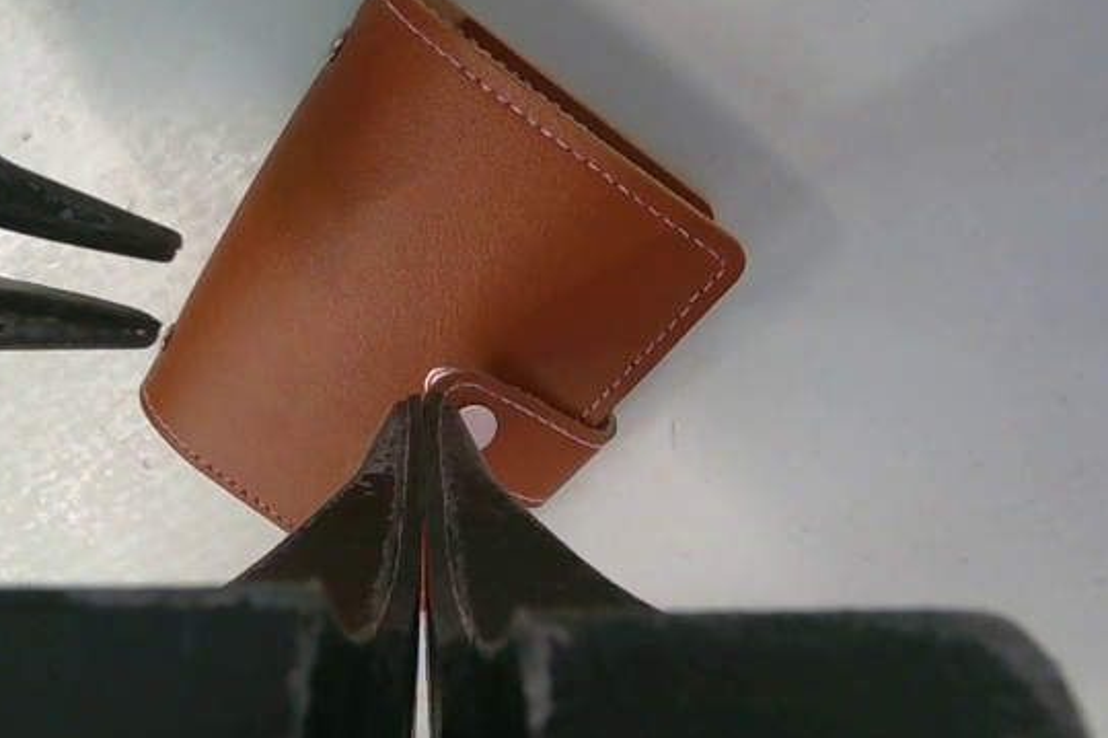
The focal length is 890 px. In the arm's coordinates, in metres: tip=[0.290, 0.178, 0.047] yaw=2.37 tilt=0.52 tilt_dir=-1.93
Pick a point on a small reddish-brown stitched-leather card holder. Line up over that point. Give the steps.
Small reddish-brown stitched-leather card holder: pixel (465, 251)
Where the gripper would land: (439, 383)
Offset right in the picture ≈ 0.004 m
Offset up in the picture ≈ 0.025 m
Picture right, in the arm's axes = (cos(yaw), sin(yaw)) = (cos(2.37), sin(2.37)) = (-0.717, 0.697)
Picture up, in the arm's axes = (-sin(yaw), cos(yaw)) = (-0.697, -0.717)
Move = offset right * picture right + offset up * picture up = 0.004 * (-0.717, 0.697) + 0.025 * (-0.697, -0.717) = (-0.020, -0.015) m
Target = tip + move = (0.290, 0.178) + (-0.020, -0.015) = (0.270, 0.163) m
Distance to move = sqrt((-0.020)^2 + (-0.015)^2) = 0.025 m
Already lined up (within 0.02 m)? 0.025 >= 0.02, so no
